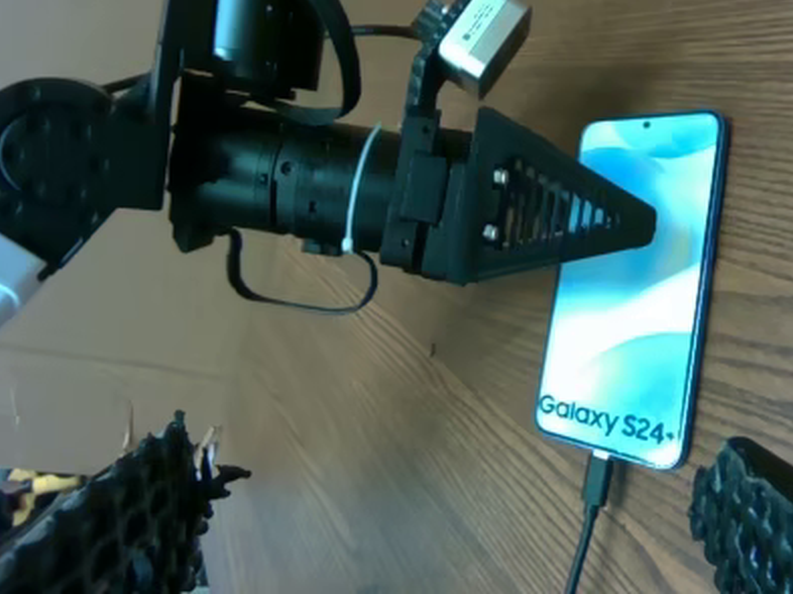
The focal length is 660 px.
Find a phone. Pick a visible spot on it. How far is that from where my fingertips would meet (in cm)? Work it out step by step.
Where the fingertips would meet: at (471, 468), depth ≈ 9.5 cm
Phone: at (628, 318), depth ≈ 30.4 cm
Ahead = object depth - fingertip depth = 30.4 - 9.5 = 20.9 cm
Right of the fingertips ≈ 7.2 cm
Down from the fingertips ≈ 0.7 cm
Distance = √(ahead² + right² + down²) = √(20.9² + 7.2² + 0.7²) = 22.1 cm
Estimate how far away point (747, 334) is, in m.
0.262
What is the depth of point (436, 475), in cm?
42.1
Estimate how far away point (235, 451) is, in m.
0.799
